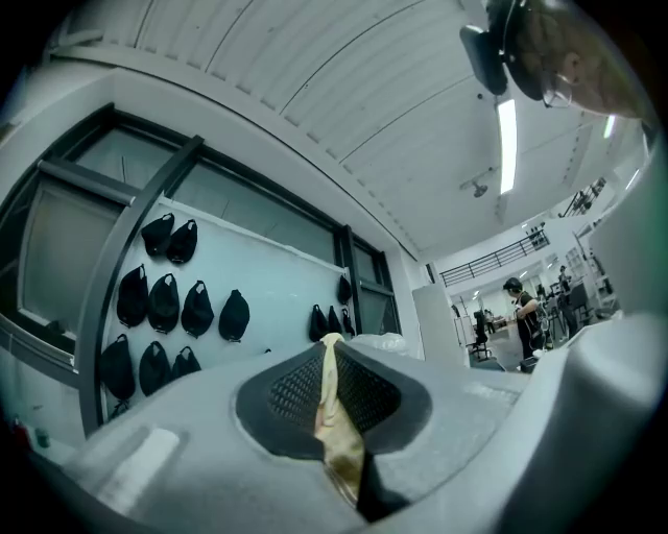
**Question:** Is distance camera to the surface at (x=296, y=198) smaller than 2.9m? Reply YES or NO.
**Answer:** YES

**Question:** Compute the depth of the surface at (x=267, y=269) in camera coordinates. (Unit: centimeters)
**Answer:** 101.9cm

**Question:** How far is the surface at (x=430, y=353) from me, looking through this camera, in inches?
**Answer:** 63.6in

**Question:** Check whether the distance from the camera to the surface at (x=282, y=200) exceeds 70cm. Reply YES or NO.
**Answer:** YES

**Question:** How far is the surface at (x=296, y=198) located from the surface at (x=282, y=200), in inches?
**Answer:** 5.7in

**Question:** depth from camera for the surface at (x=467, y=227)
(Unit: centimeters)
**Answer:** 262.1cm

